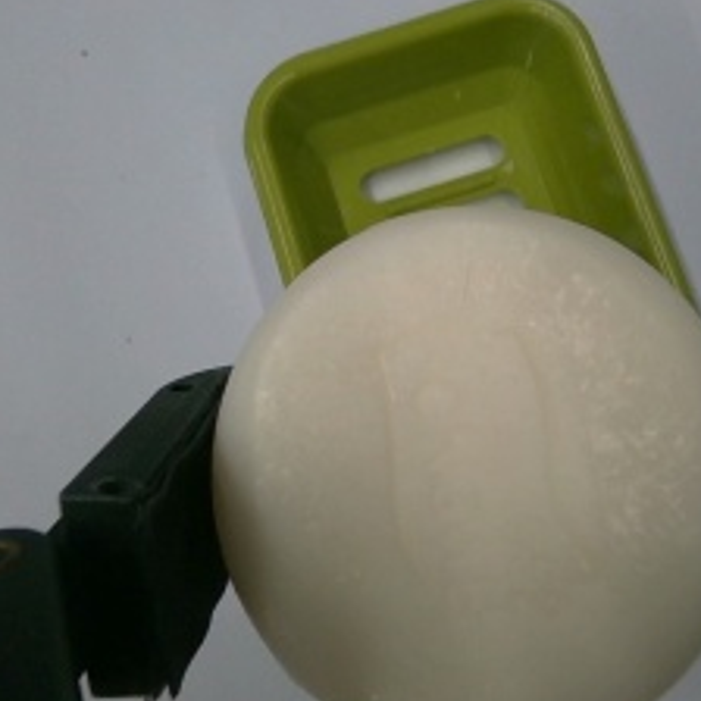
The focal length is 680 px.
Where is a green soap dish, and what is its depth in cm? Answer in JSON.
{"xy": [449, 111], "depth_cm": 19.4}
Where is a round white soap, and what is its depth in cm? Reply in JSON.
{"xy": [483, 449], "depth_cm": 7.2}
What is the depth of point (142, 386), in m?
0.202
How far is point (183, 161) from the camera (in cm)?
21.1
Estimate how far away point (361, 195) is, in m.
0.195
